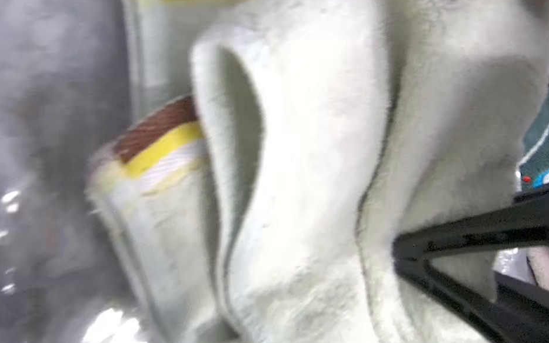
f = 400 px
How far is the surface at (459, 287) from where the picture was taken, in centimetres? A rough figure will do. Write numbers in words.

Fourteen centimetres.

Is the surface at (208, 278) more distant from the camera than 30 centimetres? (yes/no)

No.

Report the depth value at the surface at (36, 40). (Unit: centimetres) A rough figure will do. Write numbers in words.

Ten centimetres.

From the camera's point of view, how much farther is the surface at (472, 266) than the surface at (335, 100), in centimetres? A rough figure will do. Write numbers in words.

Two centimetres.

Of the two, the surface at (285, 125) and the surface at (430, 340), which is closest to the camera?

The surface at (285, 125).

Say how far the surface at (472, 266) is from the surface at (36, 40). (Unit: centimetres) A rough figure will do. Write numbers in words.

Fifteen centimetres.

